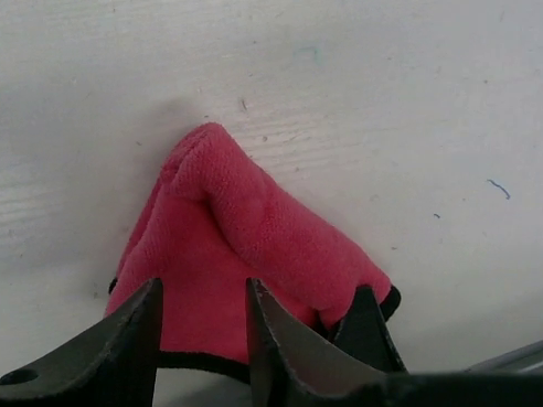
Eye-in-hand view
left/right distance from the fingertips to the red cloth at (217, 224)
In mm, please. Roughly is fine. Estimate: 4 millimetres to the right.
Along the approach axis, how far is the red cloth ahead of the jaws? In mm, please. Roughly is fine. Approx. 37 millimetres.
